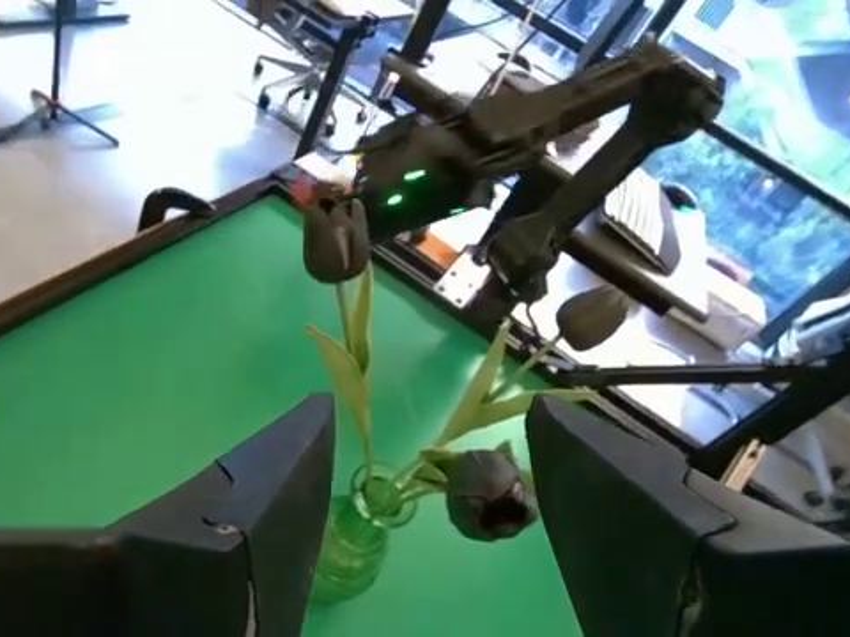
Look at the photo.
The correct sideways move for the gripper to avoid the green vase is to the right.
To line up with the green leaf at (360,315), the gripper should sidestep left.
The vertical direction in the picture that takes the green leaf to the green vase is down.
